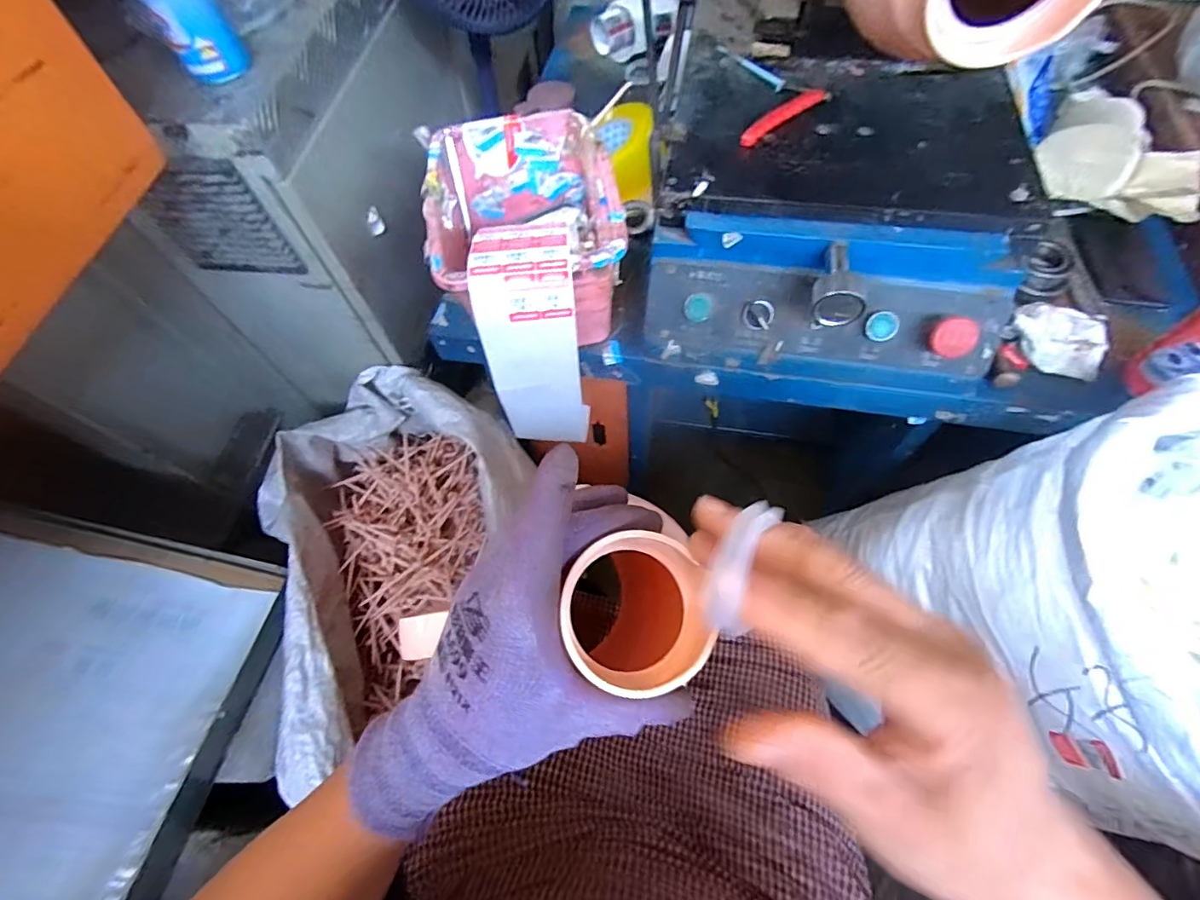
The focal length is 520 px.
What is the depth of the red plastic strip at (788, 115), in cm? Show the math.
Edge pixels: (739, 145), (824, 91)
Physical size ≈ 9.4 cm
Apparent size = sqrt((824 - 739)^2 + (145 - 91)^2) = 101 px
Distance = focal length * physical size / apparent size = 520 * 9.4 / 101 = 48.4 cm
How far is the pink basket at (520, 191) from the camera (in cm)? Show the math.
Edge pixels: (576, 112), (578, 343)
Physical size ≈ 23.8 cm
Apparent size = sqrt((578 - 576)^2 + (343 - 112)^2) = 231 px
Distance = focal length * physical size / apparent size = 520 * 23.8 / 231 = 53.6 cm
